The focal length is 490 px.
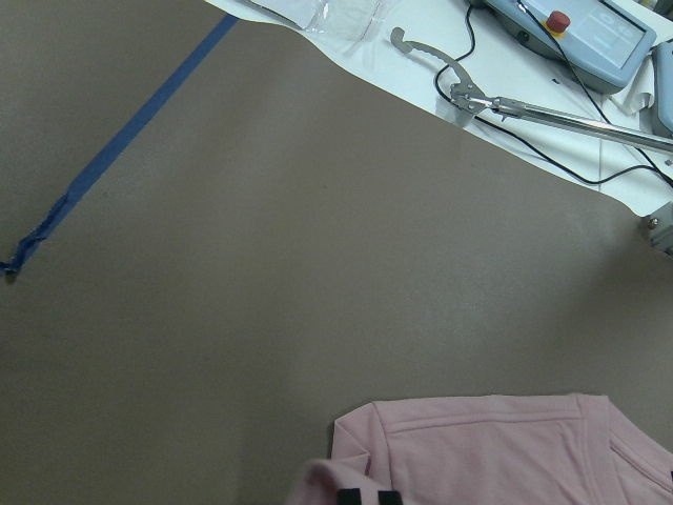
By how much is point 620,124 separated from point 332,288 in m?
0.581

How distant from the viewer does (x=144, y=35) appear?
34.1cm

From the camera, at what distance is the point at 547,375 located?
0.298 meters

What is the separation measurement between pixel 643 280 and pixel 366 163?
0.225m

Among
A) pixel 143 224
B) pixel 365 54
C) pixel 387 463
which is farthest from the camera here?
pixel 365 54

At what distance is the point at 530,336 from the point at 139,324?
231mm

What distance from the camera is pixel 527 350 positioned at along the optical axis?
0.992ft

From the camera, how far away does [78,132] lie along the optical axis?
0.941 ft

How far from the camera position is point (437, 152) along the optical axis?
0.370m

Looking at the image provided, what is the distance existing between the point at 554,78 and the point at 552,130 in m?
0.114

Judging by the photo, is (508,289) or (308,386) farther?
(508,289)

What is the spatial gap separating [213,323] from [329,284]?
0.229 feet

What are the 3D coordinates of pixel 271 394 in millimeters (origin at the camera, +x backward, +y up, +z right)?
(-244, -69, -33)

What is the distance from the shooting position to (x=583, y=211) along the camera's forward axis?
15.09 inches

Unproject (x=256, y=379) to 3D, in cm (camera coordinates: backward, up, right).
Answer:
(-24.6, -6.2, -4.1)

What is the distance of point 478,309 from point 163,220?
0.197 meters

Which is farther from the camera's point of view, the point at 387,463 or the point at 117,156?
the point at 117,156

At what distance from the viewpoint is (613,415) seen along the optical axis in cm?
29.7

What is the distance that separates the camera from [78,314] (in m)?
0.236

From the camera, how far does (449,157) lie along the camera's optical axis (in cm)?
37.1

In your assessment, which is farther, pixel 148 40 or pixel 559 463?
pixel 148 40

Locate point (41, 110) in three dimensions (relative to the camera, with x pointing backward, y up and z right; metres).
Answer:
(-0.287, 0.085, -0.174)

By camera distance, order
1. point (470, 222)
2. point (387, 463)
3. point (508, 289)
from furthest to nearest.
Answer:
point (470, 222) → point (508, 289) → point (387, 463)
